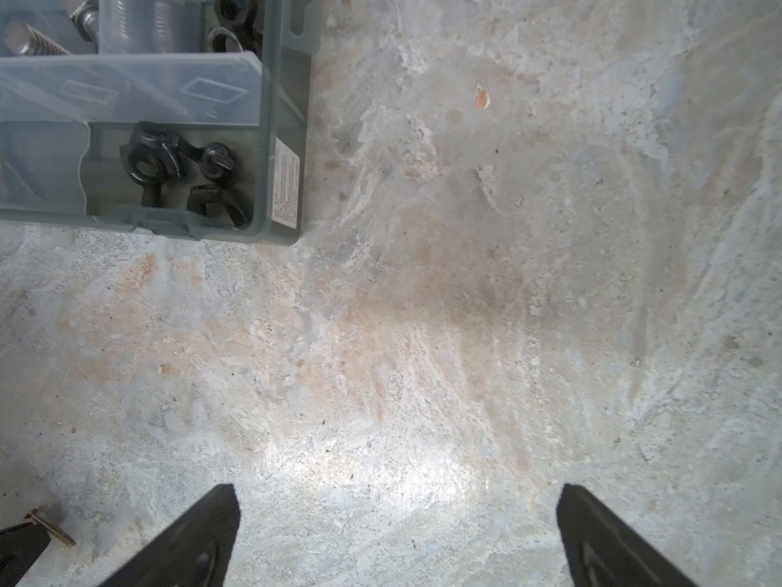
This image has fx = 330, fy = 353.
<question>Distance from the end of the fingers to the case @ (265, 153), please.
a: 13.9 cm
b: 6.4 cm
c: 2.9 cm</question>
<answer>a</answer>
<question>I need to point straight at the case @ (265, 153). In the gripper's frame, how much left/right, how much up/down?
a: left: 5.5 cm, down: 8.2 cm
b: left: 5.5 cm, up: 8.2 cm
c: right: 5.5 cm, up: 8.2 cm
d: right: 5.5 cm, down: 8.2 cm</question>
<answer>b</answer>
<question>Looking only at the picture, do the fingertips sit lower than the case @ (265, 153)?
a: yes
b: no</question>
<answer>a</answer>
